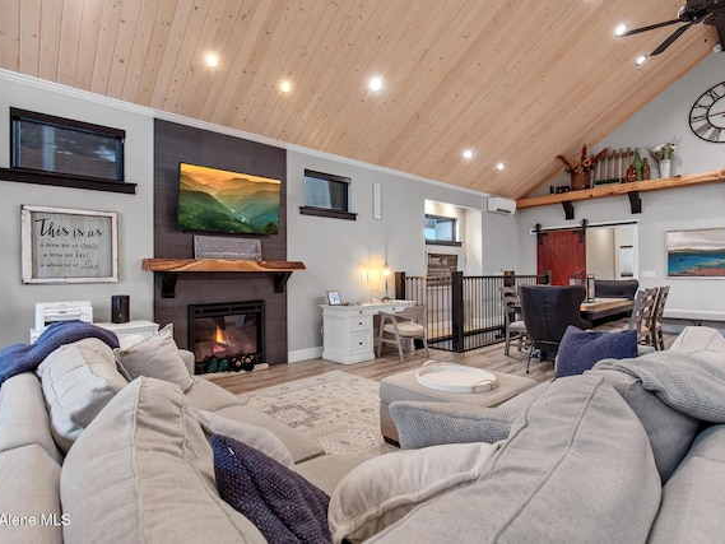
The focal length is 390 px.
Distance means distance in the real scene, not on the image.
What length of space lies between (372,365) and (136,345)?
3289mm

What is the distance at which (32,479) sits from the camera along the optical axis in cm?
75

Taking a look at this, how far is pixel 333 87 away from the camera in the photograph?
4.51 metres

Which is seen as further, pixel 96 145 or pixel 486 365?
pixel 486 365

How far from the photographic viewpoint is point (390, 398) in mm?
2475

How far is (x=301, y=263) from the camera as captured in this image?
4.99 metres

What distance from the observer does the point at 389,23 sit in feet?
13.2

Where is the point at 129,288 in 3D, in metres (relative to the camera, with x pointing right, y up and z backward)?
(-2.32, -0.16, -3.84)

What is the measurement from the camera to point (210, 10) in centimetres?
333

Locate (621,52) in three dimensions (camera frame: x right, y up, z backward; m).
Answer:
(3.65, 3.11, -5.74)

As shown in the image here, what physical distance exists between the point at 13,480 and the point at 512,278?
6.43m

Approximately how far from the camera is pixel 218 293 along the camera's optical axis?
4517mm

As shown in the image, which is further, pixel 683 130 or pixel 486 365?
pixel 683 130

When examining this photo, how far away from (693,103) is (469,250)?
14.6 ft

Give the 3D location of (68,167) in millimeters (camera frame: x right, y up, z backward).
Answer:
(-2739, 972, -3567)

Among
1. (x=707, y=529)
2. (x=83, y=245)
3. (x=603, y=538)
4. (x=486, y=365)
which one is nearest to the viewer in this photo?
(x=603, y=538)

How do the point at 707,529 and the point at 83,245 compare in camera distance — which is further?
the point at 83,245

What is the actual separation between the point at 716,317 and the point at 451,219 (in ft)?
15.1

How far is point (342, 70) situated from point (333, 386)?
3.39 m

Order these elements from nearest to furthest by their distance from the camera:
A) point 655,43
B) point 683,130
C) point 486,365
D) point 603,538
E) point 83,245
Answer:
point 603,538 < point 83,245 < point 486,365 < point 655,43 < point 683,130

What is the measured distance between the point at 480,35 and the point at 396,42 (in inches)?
42.7

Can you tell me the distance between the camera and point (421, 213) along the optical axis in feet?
22.7

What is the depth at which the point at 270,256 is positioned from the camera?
4924 mm
